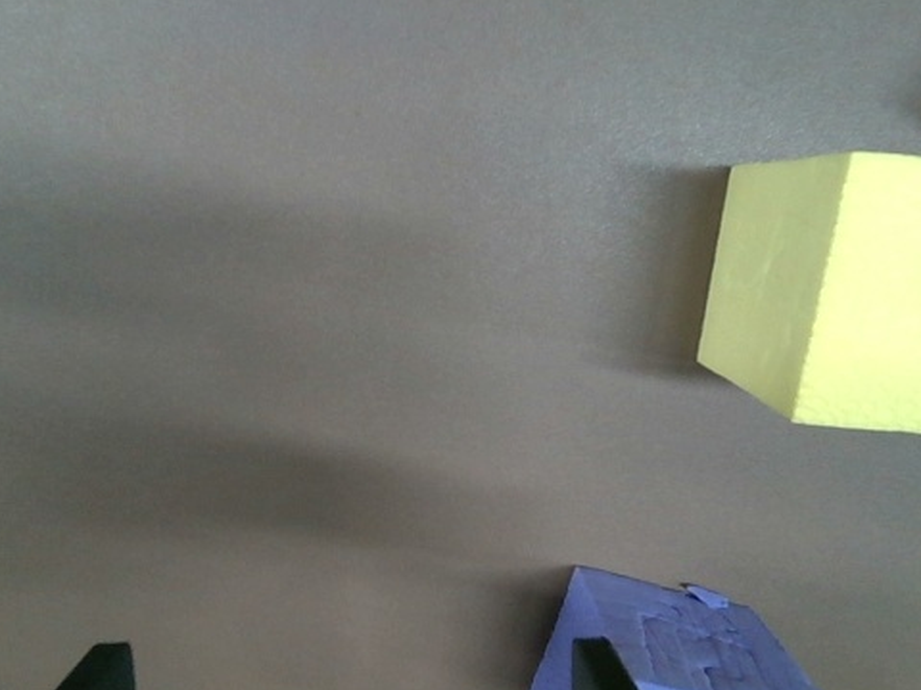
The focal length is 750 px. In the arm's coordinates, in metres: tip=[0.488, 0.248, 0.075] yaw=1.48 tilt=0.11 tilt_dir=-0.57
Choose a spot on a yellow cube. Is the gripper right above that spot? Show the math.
Yellow cube: pixel (870, 290)
Spot straight below the gripper: (381, 508)
Error right in the image ≈ 0.114 m
Error up in the image ≈ 0.077 m
Image right, in the arm's axes = (cos(yaw), sin(yaw)) = (cos(1.48), sin(1.48)) = (0.091, 0.996)
Image up, in the arm's axes = (-sin(yaw), cos(yaw)) = (-0.996, 0.091)
Move = error right × image right + error up × image up = 0.114 × (0.091, 0.996) + 0.077 × (-0.996, 0.091) = (-0.066, 0.121) m
Target = tip + move = (0.488, 0.248) + (-0.066, 0.121) = (0.422, 0.369) m
Length of the move = √((-0.066)² + 0.121²) = 0.138 m
Lined up (within 0.02 m)? 0.138 ≥ 0.02, so no
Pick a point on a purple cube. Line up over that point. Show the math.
Purple cube: pixel (685, 673)
Spot straight below the gripper: (381, 508)
Error right in the image ≈ 0.086 m
Error up in the image ≈ -0.028 m
Image right, in the arm's axes = (cos(yaw), sin(yaw)) = (cos(1.48), sin(1.48)) = (0.091, 0.996)
Image up, in the arm's axes = (-sin(yaw), cos(yaw)) = (-0.996, 0.091)
Move = error right × image right + error up × image up = 0.086 × (0.091, 0.996) + (-0.028) × (-0.996, 0.091) = (0.036, 0.083) m
Target = tip + move = (0.488, 0.248) + (0.036, 0.083) = (0.524, 0.331) m
Length of the move = √(0.036² + 0.083²) = 0.090 m
Already lined up (within 0.02 m)? 0.090 ≥ 0.02, so no
